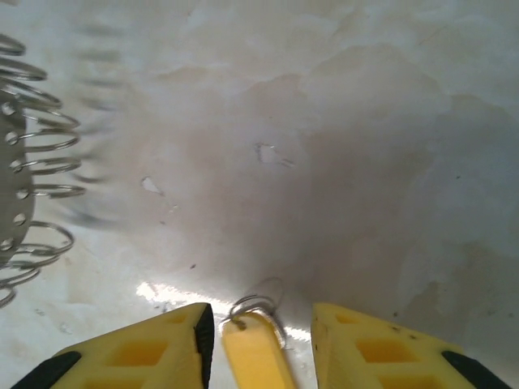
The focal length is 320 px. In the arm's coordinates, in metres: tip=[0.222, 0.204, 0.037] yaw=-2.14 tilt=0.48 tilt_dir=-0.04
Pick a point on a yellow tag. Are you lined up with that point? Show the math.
Yellow tag: at (253, 348)
Where the gripper would land: (280, 287)
Gap right in the image ≈ -0.010 m
Gap up in the image ≈ -0.024 m
Image right, in the arm's axes = (cos(yaw), sin(yaw)) = (cos(-2.14), sin(-2.14)) = (-0.539, -0.842)
Image up, in the arm's axes = (-sin(yaw), cos(yaw)) = (0.842, -0.539)
Move = gap right × image right + gap up × image up = -0.010 × (-0.539, -0.842) + (-0.024) × (0.842, -0.539) = (-0.015, 0.021) m
New position = tip + move = (0.222, 0.204) + (-0.015, 0.021) = (0.207, 0.225) m
Length of the move = √((-0.015)² + 0.021²) = 0.026 m
Lined up (within 0.02 m)? 0.026 ≥ 0.02, so no
